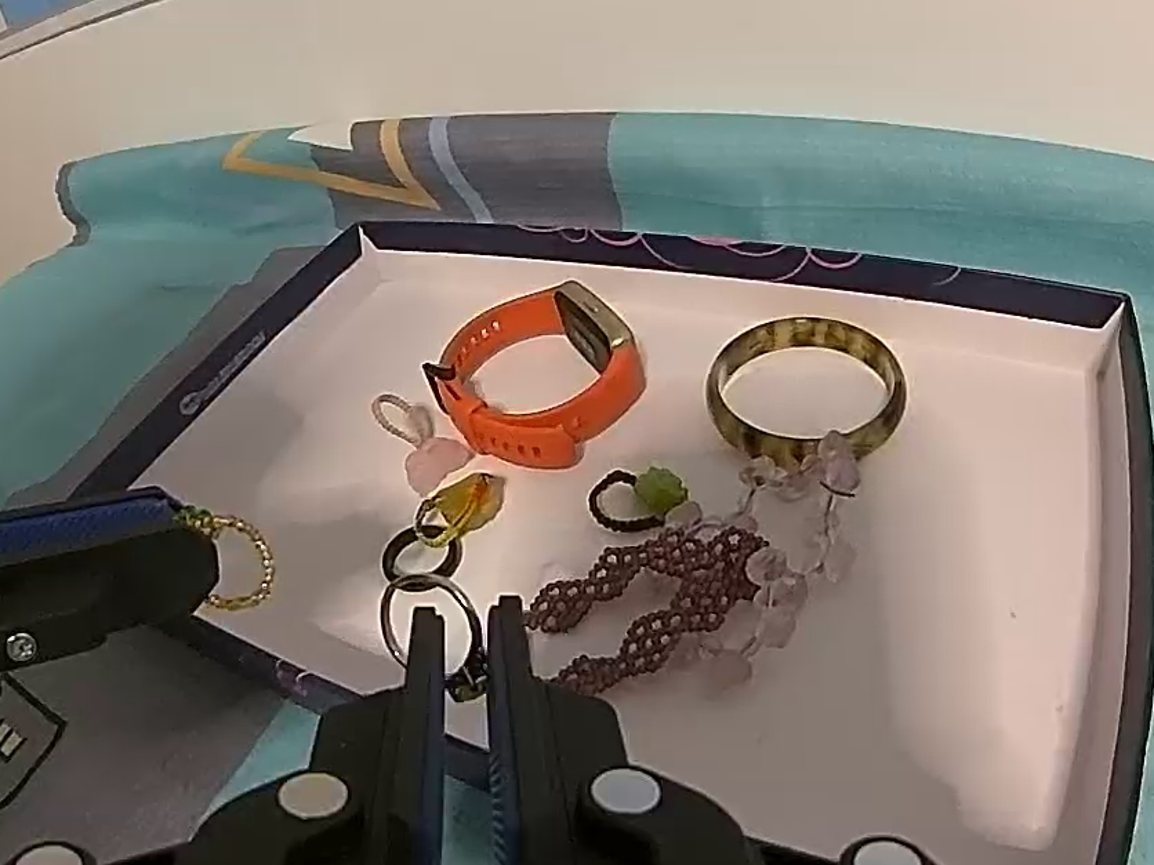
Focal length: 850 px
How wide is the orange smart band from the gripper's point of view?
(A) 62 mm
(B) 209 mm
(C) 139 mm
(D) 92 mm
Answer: A
